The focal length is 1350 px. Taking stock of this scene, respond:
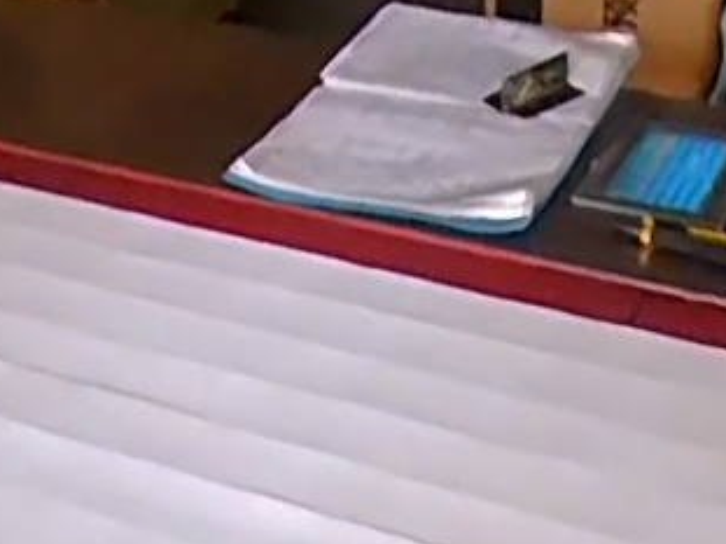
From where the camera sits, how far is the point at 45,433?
0.974 meters

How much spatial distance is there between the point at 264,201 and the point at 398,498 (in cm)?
40.9

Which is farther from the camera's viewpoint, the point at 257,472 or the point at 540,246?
the point at 540,246

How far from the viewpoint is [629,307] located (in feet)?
3.472

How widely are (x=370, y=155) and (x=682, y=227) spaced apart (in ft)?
1.053

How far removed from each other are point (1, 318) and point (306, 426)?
0.307 metres

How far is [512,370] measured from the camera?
985 millimetres

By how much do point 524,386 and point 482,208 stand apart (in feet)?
0.850

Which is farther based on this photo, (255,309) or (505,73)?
(505,73)

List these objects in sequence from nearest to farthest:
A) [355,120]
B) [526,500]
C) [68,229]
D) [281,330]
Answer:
[526,500], [281,330], [68,229], [355,120]

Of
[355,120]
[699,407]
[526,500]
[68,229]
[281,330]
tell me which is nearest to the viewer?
[526,500]

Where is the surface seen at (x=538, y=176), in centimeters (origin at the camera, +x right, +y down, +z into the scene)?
(16.1, -8.8, 123.3)

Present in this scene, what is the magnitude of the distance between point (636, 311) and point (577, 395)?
12.2cm

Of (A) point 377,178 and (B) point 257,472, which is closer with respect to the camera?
(B) point 257,472

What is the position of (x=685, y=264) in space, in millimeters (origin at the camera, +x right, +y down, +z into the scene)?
(266, -6, 1099)

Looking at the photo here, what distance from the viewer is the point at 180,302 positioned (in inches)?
43.52

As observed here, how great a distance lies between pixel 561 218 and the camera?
1.166 m

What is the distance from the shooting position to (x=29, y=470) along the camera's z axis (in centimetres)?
94.2

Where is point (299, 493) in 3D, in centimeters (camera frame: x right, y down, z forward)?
(-4.2, 14.8, 90.6)

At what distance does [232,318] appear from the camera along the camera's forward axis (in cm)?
108.5

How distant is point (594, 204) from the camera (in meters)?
1.182

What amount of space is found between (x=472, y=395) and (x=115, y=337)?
30.1cm

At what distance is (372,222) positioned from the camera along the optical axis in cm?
117.5
